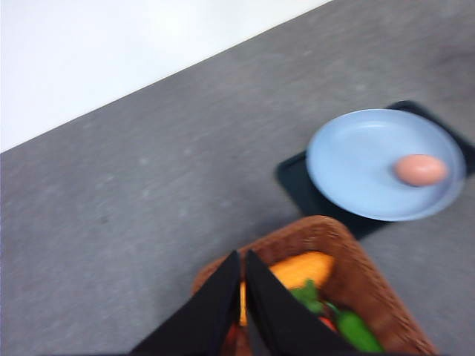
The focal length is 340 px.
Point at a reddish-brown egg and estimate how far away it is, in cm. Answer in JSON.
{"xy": [420, 170], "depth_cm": 46.5}
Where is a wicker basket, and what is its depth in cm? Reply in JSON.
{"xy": [349, 256], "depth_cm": 39.5}
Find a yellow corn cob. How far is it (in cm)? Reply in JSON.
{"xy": [300, 268], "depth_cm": 39.5}
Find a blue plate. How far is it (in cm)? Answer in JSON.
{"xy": [356, 159], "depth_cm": 53.5}
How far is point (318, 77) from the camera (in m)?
0.670
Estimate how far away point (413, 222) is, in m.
0.463
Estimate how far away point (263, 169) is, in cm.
56.1
